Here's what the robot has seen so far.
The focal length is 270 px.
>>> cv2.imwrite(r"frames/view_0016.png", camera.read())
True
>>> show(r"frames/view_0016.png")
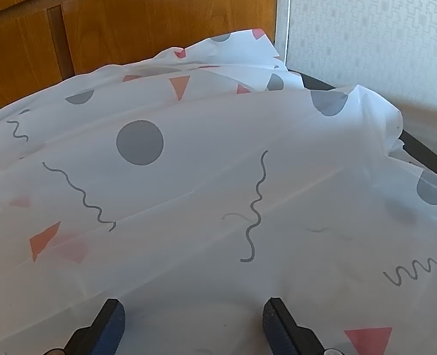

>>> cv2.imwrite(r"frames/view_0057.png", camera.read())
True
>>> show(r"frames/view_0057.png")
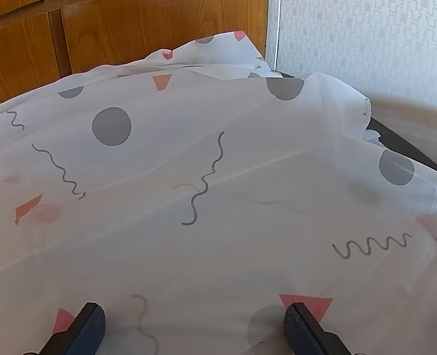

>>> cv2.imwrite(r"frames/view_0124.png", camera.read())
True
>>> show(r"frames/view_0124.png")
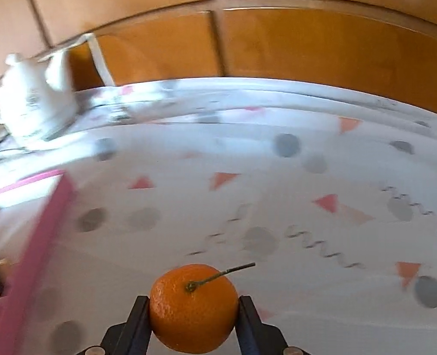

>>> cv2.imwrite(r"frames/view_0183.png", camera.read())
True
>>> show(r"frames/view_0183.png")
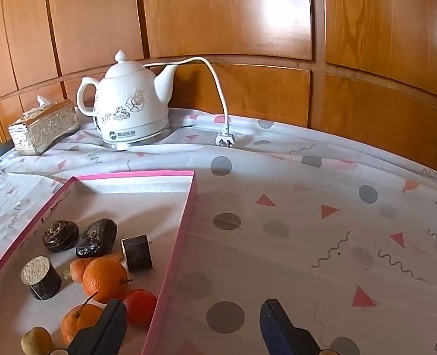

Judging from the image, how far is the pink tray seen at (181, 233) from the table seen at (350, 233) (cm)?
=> Roughly 19.3 cm in a straight line.
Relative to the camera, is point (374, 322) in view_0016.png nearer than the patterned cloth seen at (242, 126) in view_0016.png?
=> yes
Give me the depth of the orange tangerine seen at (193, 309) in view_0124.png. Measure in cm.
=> Somewhere near 9.0 cm.
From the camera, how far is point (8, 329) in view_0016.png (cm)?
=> I'd say 8.7 cm.
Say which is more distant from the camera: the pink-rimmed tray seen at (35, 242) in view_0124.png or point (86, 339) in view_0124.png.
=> The pink-rimmed tray seen at (35, 242) in view_0124.png is deeper.
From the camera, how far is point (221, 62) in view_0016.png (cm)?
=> 31.7 cm, roughly.
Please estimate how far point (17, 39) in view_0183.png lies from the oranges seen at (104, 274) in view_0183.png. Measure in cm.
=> Estimated: 107.1 cm.
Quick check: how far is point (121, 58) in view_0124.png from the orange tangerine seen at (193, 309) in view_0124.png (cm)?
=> I get 47.2 cm.
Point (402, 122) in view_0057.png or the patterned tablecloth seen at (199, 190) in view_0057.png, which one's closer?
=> The patterned tablecloth seen at (199, 190) in view_0057.png is closest.
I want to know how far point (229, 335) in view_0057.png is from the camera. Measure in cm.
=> Close to 9.7 cm.
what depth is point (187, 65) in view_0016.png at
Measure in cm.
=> I'd say 31.2 cm.
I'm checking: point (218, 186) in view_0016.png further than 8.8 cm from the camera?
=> yes
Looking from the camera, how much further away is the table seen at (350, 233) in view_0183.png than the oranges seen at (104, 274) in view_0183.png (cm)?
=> Depth difference is 9.8 cm.
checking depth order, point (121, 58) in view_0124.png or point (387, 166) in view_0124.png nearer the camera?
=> Point (387, 166) in view_0124.png is nearer.
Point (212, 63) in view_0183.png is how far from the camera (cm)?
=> The camera is 51.9 cm from point (212, 63) in view_0183.png.
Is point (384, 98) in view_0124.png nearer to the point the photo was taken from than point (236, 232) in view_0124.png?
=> no
